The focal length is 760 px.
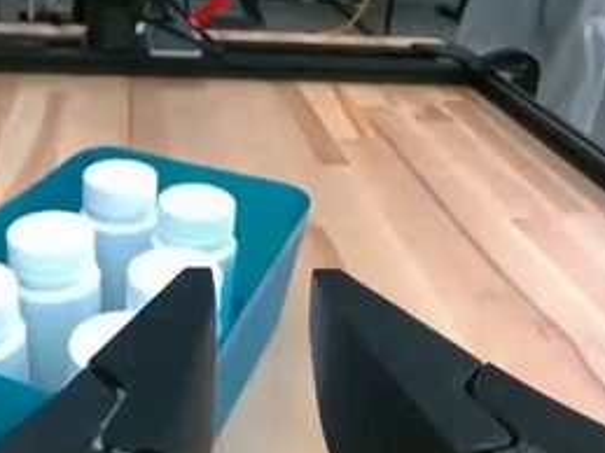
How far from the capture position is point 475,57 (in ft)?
2.653

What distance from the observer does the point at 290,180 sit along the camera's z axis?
0.549m

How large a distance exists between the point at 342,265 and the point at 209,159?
159 mm

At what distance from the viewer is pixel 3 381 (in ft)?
0.779

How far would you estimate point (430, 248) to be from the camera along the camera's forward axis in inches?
19.10

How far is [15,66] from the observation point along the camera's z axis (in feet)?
2.270

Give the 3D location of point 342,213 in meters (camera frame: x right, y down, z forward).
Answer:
(0.025, -0.009, 0.513)

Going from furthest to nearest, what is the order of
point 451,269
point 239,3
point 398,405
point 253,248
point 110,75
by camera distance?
point 239,3 → point 110,75 → point 451,269 → point 253,248 → point 398,405

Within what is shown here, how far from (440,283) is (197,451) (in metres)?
0.385

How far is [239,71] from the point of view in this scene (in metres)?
0.745

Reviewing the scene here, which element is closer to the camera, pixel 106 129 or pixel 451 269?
pixel 451 269

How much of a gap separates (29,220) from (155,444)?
0.252 metres

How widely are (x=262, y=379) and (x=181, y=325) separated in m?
0.274

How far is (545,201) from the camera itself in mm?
567

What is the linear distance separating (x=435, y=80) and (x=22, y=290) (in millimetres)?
598

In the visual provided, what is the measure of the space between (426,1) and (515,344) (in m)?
5.286

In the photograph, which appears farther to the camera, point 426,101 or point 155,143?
point 426,101

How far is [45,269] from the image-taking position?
0.278 meters

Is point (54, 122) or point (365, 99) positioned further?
point (365, 99)

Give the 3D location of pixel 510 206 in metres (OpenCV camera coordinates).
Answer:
(0.143, -0.015, 0.552)

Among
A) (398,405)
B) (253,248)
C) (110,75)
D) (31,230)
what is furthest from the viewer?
(110,75)

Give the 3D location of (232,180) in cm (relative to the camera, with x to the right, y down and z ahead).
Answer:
(-3.6, -2.3, 38.3)

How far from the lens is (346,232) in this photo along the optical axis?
49.0cm
